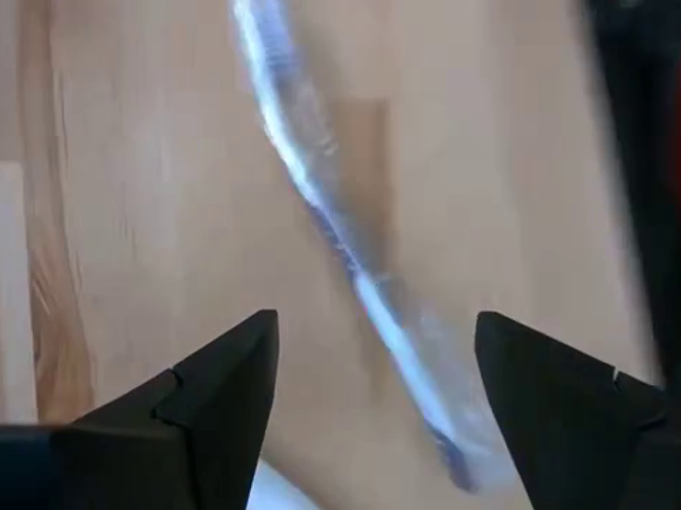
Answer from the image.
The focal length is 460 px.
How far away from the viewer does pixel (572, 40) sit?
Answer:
0.221 meters
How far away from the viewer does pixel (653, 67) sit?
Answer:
0.220 meters
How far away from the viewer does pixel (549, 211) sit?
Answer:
0.202 meters
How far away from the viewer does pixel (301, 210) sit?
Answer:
0.170 meters
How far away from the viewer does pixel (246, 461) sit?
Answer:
0.084 meters
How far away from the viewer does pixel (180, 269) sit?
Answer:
0.155 meters
